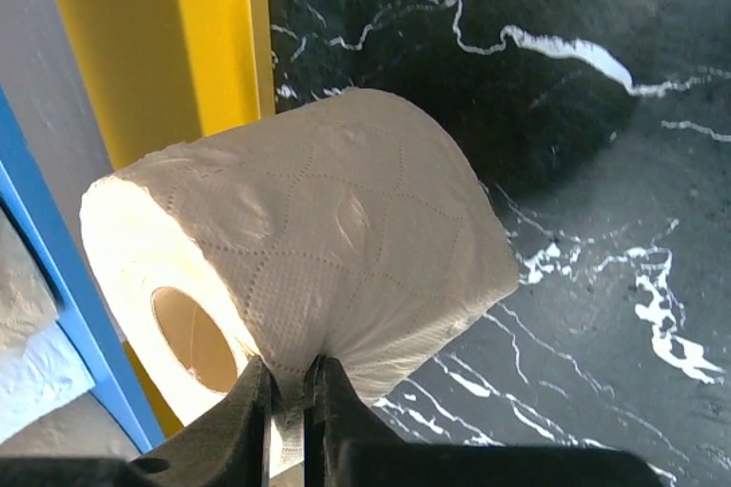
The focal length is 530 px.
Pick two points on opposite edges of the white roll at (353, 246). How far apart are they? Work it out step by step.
Actual size ≈ 13.7 cm
Opposite edges: (120, 325), (487, 202)
Size in the image = √((487 − 120)² + (325 − 202)²) = 387 px
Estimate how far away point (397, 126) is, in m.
0.17
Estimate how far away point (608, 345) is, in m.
0.24
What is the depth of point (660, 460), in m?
0.26
